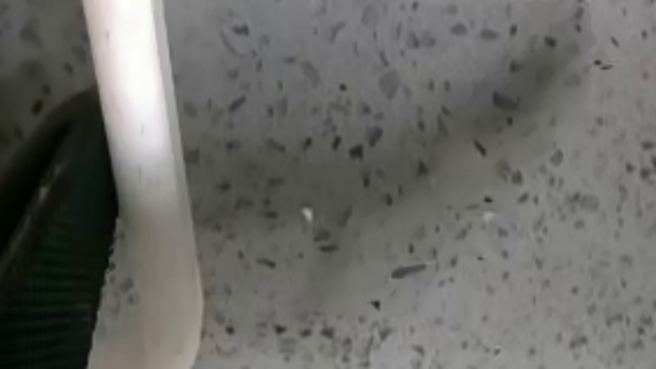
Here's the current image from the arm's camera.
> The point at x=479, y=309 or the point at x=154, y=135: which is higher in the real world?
the point at x=154, y=135
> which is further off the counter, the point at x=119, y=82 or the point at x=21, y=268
the point at x=21, y=268
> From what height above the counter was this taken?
144 millimetres
